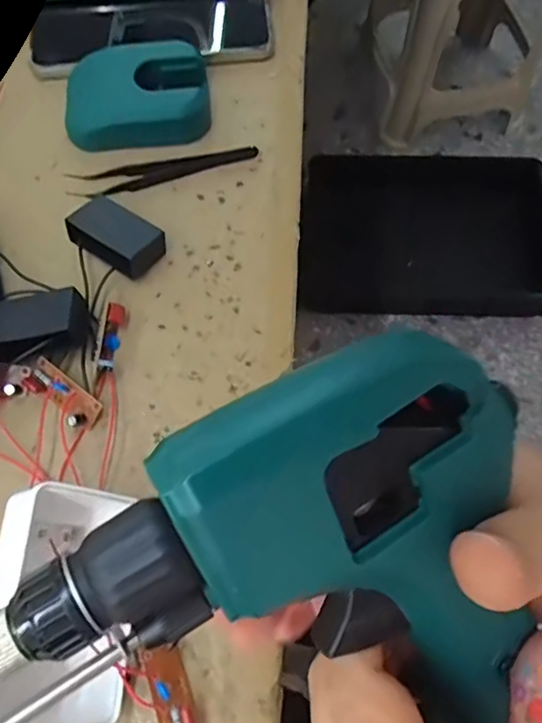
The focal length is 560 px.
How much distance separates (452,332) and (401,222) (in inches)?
10.05

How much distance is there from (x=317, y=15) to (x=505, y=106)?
0.560 meters

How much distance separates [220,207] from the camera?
1.120ft

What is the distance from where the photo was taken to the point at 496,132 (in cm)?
138.2

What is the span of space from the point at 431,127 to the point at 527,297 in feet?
1.604

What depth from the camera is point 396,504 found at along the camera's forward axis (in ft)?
0.469

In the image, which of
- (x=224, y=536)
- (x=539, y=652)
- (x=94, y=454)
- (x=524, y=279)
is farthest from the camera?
(x=524, y=279)

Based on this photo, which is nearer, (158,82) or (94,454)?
(94,454)

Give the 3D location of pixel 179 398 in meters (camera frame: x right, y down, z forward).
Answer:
(-0.048, 0.019, 0.293)

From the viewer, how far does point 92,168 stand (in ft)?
1.157

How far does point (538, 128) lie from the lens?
1.404 m

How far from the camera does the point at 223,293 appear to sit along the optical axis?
317 mm

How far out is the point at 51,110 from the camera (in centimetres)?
36.6

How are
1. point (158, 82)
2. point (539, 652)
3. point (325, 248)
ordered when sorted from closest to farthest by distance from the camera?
point (539, 652), point (158, 82), point (325, 248)

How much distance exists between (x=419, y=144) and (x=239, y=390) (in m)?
1.246

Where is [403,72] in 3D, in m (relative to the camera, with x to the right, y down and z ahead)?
(0.288, -0.627, 1.221)

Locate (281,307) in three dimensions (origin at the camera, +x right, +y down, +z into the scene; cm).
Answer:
(0.6, -3.0, 31.4)

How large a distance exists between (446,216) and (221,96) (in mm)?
877

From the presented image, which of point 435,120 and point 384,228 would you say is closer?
point 384,228

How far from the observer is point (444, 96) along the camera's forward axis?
4.246 ft

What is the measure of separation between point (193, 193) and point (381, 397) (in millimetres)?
253

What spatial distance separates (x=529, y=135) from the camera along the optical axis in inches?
54.65

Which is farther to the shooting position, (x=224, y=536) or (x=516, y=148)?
(x=516, y=148)
